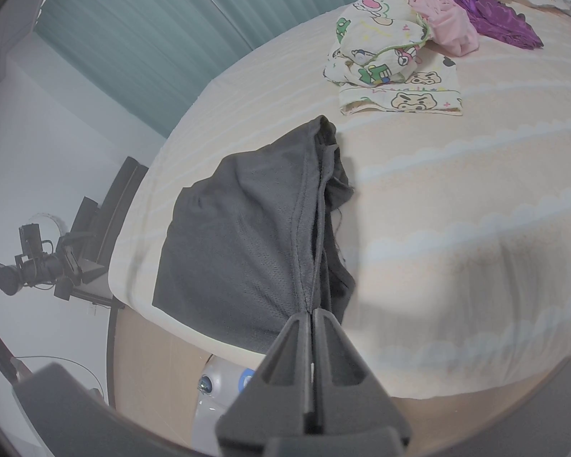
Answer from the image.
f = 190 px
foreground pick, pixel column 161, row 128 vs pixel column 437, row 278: pixel column 437, row 278
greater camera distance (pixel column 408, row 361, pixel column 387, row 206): pixel column 387, row 206
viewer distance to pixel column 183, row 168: 44.6 centimetres
